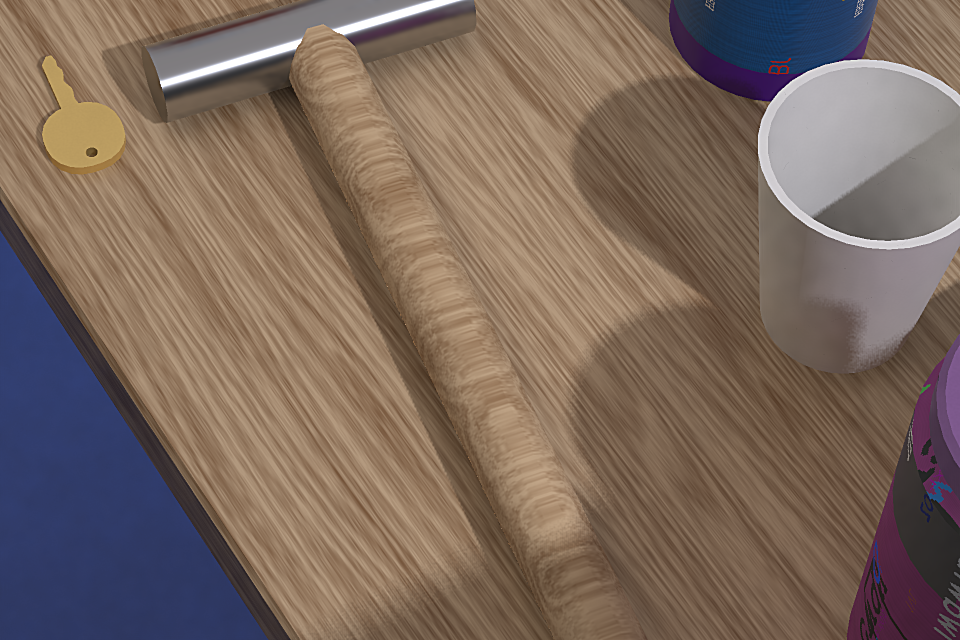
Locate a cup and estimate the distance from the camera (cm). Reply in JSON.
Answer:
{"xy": [859, 183], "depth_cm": 88.5}

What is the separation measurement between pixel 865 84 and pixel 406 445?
18.0 cm

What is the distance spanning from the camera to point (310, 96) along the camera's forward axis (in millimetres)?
914

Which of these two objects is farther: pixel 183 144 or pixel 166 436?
pixel 183 144

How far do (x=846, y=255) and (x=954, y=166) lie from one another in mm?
59

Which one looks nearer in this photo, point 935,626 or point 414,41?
point 935,626

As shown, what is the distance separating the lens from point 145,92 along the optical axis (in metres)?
0.938

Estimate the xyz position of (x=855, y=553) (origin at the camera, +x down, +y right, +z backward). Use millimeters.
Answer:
(71, 115, -849)

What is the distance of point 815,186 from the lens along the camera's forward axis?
0.884 metres

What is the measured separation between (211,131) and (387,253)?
8.9 cm

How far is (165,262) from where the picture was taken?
35.43 inches

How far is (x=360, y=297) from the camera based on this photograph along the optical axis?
0.895 metres

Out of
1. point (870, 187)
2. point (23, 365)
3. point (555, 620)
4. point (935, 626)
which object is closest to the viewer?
point (935, 626)

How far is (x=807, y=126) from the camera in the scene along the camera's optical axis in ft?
2.820

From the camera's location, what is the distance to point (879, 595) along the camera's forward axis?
0.776 meters

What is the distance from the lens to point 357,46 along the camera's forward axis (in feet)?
3.048

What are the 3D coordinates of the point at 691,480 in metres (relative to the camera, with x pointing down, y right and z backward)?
(0.050, 0.065, -0.862)

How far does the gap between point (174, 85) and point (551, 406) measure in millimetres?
165
